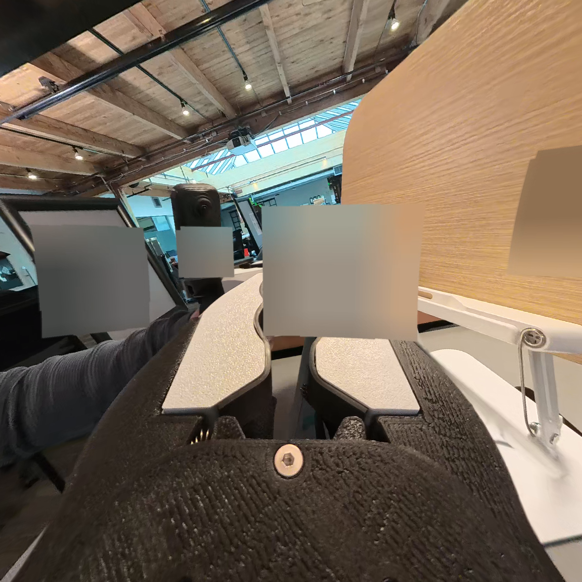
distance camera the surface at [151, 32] 260.8 centimetres or so.
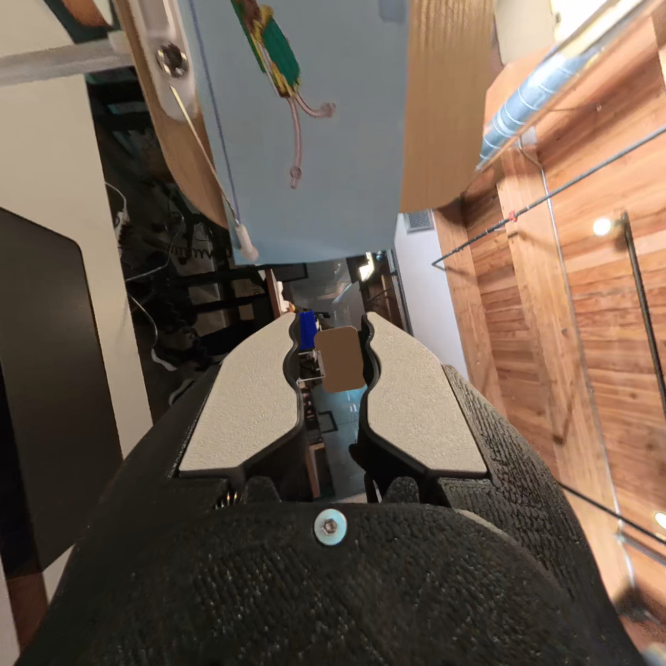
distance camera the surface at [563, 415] 259.4 centimetres or so.
